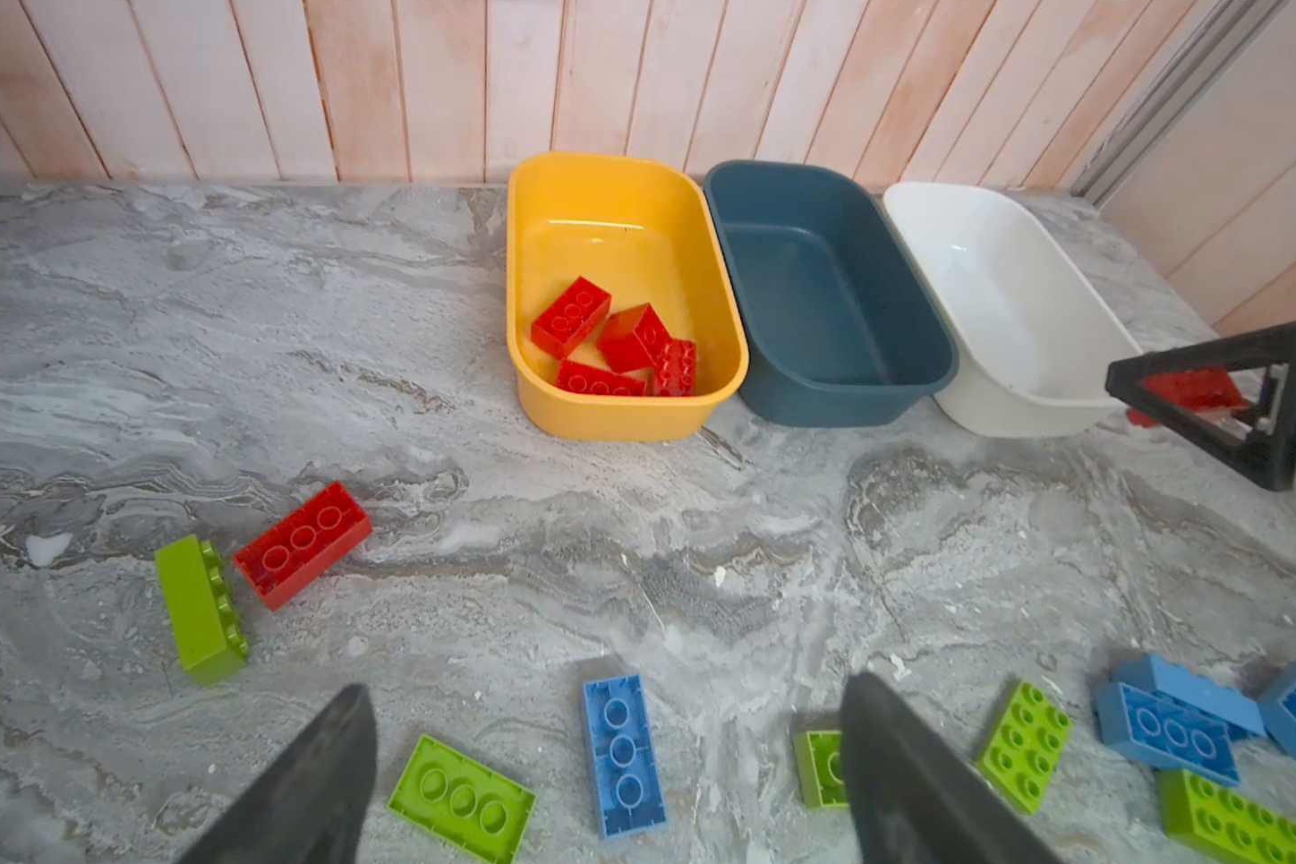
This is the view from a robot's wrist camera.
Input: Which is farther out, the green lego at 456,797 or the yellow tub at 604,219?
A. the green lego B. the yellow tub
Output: B.
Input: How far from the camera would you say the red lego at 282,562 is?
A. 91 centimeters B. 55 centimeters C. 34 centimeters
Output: C.
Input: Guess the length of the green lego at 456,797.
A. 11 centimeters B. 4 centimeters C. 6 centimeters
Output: C.
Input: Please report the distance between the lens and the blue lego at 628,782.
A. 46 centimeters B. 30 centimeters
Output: B.
